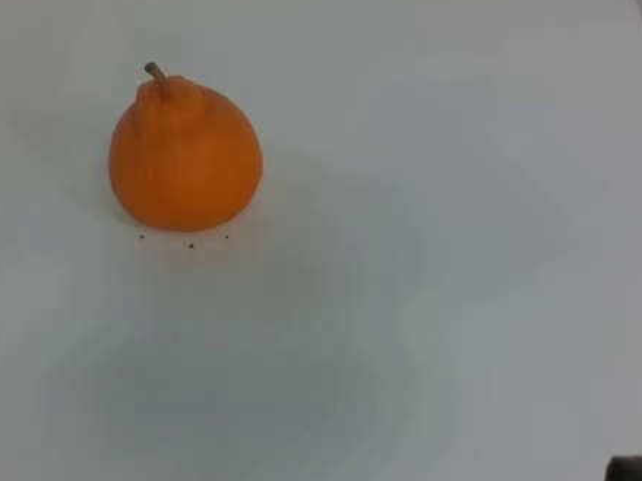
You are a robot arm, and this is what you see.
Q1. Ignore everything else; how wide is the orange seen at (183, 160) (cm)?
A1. 8.1 cm

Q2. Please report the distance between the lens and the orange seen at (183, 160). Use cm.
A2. 44.5 cm

